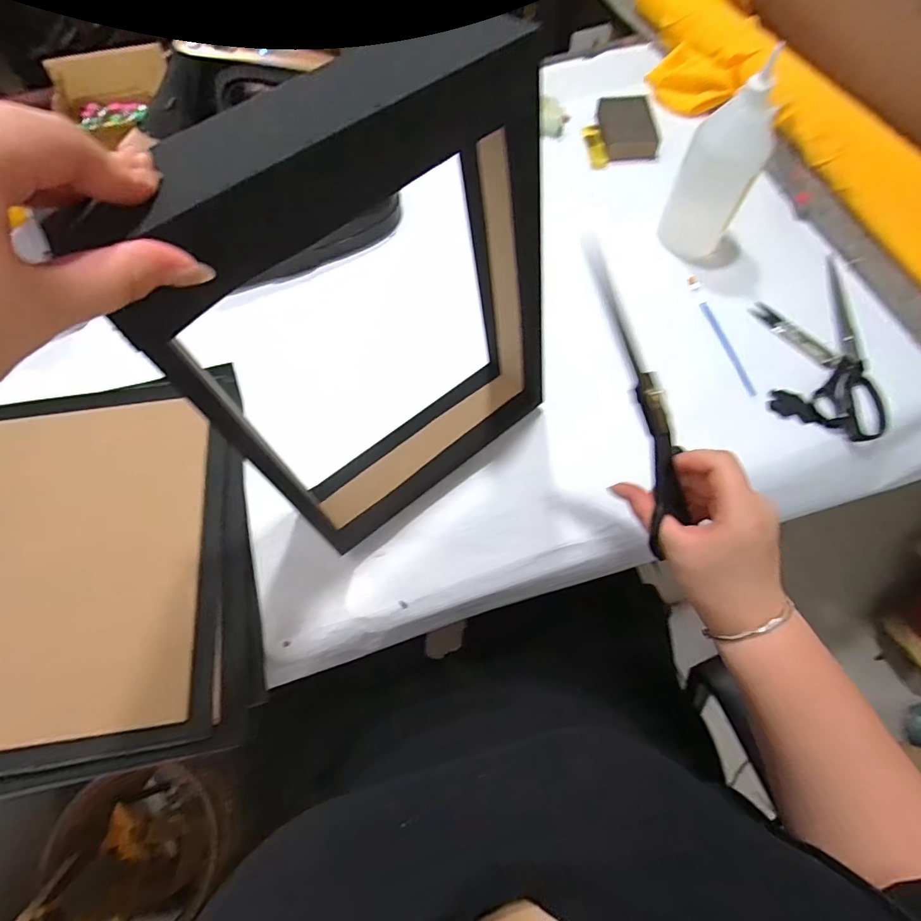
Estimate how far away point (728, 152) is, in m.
0.496
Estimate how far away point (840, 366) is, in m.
0.528
